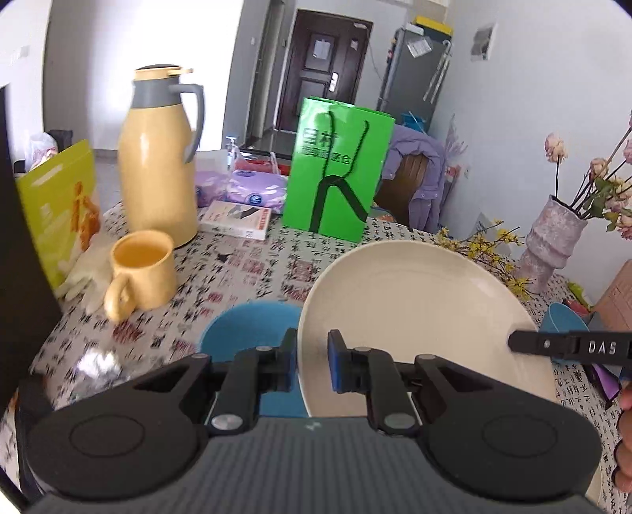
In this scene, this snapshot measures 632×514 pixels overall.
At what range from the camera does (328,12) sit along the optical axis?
10.780ft

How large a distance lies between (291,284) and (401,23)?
478.6 centimetres

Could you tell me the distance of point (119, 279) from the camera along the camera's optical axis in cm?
31.3

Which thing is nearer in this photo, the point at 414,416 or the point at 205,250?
the point at 414,416

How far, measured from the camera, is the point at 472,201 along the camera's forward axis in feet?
5.51

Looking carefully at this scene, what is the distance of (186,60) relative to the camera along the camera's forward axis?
2058 mm

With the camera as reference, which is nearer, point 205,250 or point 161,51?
point 205,250

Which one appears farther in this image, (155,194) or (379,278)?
(155,194)

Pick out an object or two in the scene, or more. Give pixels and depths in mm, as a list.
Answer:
- blue bowl (245, 328): 329 mm
- white tablecloth (253, 269): 490 mm
- green bag (336, 170): 544 mm
- yellow mug (138, 273): 329 mm
- cream plate (415, 316): 204 mm
- yellow flask (158, 158): 384 mm

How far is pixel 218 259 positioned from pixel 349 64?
458.0cm

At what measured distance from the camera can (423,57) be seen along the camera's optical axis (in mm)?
2258

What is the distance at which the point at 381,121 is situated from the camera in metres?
0.48

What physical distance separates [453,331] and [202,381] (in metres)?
0.19

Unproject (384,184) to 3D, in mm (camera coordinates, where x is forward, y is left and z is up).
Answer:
(1185, -290, 331)

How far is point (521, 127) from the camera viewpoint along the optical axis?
116.8 cm

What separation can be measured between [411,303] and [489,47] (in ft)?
7.54

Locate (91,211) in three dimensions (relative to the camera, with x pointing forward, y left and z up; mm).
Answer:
(409, 397, 92)

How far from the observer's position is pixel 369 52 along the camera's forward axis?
3.62 meters
